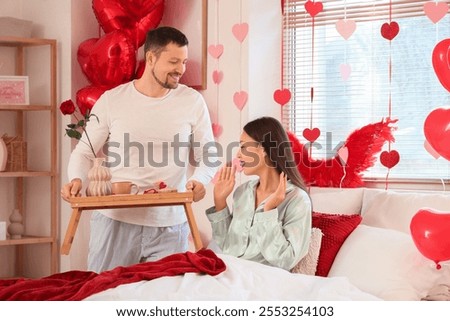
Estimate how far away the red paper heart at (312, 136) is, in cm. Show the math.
Edge pixels: (302, 134), (320, 134)
Physical size ≈ 8.0 cm
Apparent size = 320 - 302 = 18 px
Focal length ≈ 870 px
Distance = focal length * physical size / apparent size = 870 * 8.0 / 18 = 386.7 cm
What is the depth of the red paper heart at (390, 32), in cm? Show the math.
Edge pixels: (380, 30), (399, 30)
Physical size ≈ 8.2 cm
Apparent size = 399 - 380 = 19 px
Distance = focal length * physical size / apparent size = 870 * 8.2 / 19 = 375.5 cm
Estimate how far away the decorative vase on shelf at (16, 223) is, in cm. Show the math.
Edge pixels: (15, 208), (15, 239)
Physical size ≈ 15.7 cm
Apparent size = 239 - 208 = 31 px
Distance = focal length * physical size / apparent size = 870 * 15.7 / 31 = 440.6 cm
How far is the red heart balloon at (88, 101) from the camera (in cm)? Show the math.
Edge pixels: (102, 87), (81, 114)
Physical size ≈ 16.0 cm
Apparent size = sqrt((102 - 81)^2 + (114 - 87)^2) = 34 px
Distance = focal length * physical size / apparent size = 870 * 16.0 / 34 = 409.4 cm
